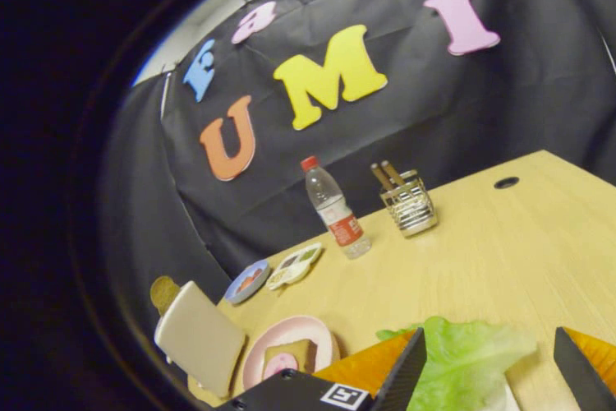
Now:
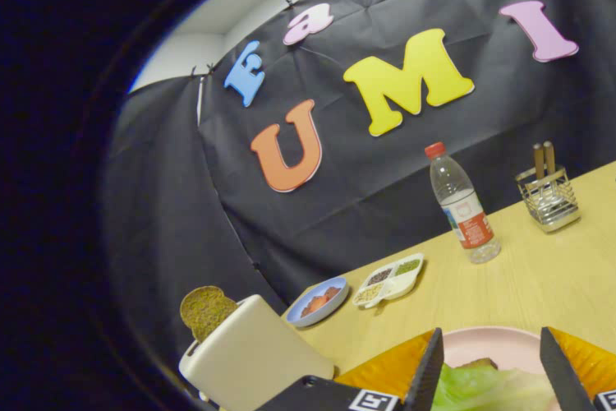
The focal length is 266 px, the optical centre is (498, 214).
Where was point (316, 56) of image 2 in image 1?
[255, 54]
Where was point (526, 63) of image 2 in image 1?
[440, 57]
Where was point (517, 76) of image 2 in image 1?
[429, 70]
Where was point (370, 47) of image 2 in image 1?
[299, 45]
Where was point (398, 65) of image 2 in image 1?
[320, 62]
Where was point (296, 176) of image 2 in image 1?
[234, 166]
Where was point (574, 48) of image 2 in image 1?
[494, 40]
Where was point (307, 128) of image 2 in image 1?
[244, 122]
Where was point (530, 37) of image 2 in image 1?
[448, 29]
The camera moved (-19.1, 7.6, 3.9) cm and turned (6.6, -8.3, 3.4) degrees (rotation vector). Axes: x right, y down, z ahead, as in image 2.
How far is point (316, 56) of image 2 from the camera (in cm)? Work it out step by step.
Match in image 1: (255, 54)
Lens distortion: too large to triangulate
Estimated depth ≈ 59.2 cm
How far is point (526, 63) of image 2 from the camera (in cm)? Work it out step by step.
Match in image 1: (440, 57)
Lens distortion: too large to triangulate
Estimated depth ≈ 70.1 cm
